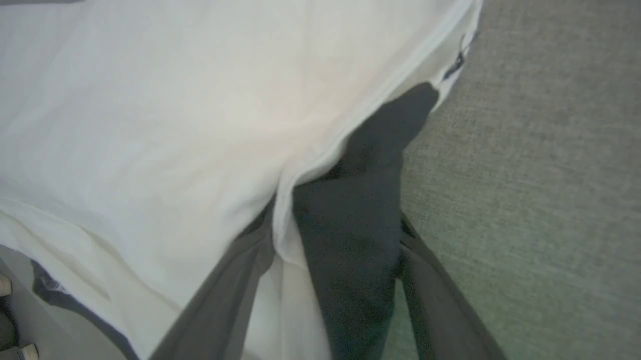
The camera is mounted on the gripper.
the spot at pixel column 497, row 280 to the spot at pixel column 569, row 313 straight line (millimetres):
22
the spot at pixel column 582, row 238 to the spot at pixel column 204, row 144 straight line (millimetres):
156
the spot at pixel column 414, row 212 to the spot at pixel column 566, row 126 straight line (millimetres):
52
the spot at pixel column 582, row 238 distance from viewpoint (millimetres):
72
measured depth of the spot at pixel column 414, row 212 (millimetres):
88
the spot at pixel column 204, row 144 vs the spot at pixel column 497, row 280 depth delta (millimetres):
50
